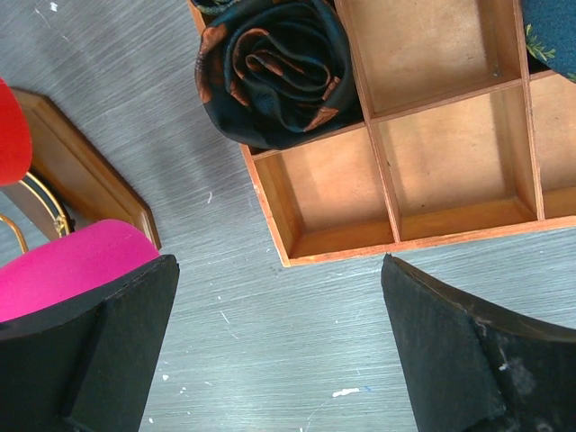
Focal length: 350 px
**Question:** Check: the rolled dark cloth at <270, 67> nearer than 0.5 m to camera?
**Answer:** Yes

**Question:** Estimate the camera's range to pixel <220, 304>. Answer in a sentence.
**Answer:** The distance between the camera and pixel <220, 304> comes out to 0.378 m.

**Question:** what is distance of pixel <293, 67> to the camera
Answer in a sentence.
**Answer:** The distance between the lens and pixel <293, 67> is 0.216 m.

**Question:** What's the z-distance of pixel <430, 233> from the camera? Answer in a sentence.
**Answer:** Relative to the camera, pixel <430, 233> sits at a depth of 0.239 m.

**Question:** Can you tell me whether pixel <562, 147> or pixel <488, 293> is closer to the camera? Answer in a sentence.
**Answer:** Checking pixel <562, 147> against pixel <488, 293>, the one with less depth is pixel <562, 147>.

